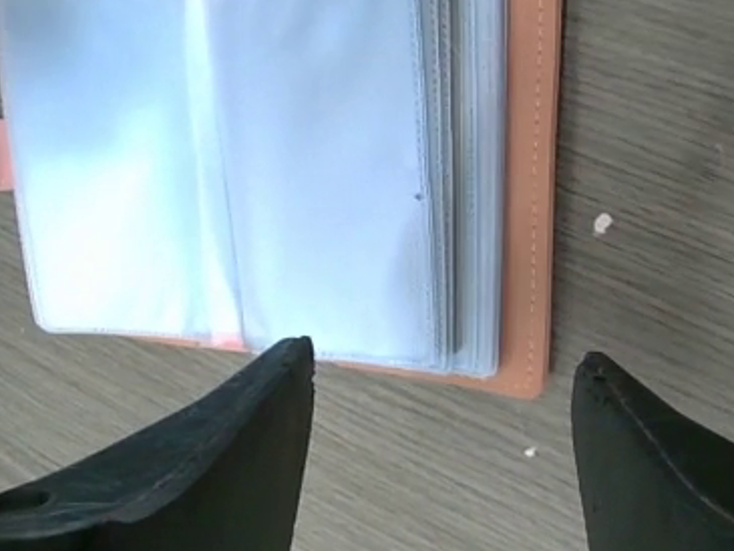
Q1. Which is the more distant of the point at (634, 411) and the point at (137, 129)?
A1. The point at (137, 129).

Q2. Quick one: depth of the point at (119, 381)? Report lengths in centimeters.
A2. 25.5 centimeters.

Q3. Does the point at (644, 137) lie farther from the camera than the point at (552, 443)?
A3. Nope.

